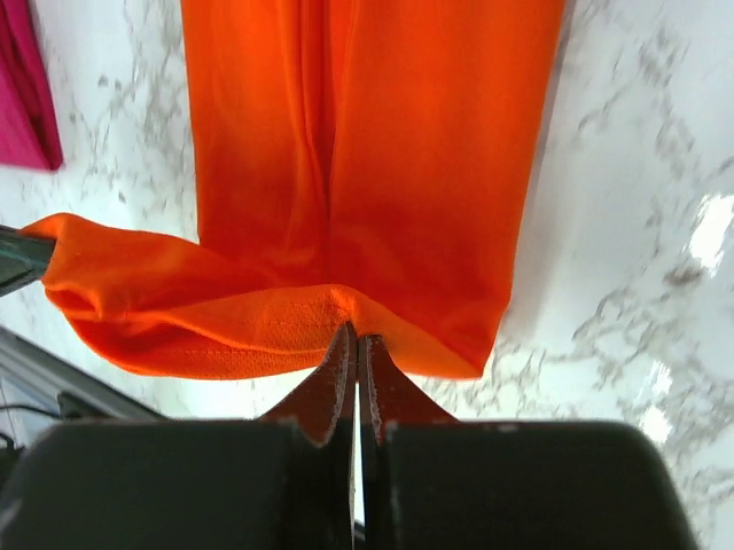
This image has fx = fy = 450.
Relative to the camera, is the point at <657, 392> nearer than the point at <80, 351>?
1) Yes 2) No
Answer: 1
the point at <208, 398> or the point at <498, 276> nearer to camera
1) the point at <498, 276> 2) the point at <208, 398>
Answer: 1
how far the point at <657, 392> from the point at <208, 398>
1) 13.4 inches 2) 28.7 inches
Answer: 1
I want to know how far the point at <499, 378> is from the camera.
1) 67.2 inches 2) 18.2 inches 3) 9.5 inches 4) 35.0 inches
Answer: 3
